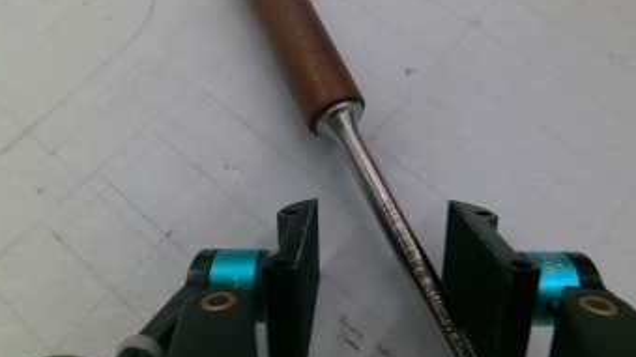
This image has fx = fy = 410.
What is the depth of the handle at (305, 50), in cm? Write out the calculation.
True size ≈ 1.6 cm
Endpoints: (280, 63), (330, 39)
Size in pixels = √((330 - 280)² + (63 - 39)²) = 55 px
Distance from the camera = focal length × true size / size in pixels = 410 × 1.6 / 55 = 11.9 cm
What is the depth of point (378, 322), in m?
0.107
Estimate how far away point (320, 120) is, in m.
0.109
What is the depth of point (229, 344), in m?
0.057
